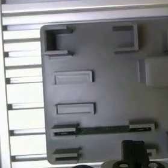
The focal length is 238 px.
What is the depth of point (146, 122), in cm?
35.1
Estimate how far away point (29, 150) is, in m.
0.359
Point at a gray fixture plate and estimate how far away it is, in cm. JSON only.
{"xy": [115, 96], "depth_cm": 34.9}
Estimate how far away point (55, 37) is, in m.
0.350
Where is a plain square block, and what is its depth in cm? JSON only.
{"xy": [161, 71], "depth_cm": 21.2}
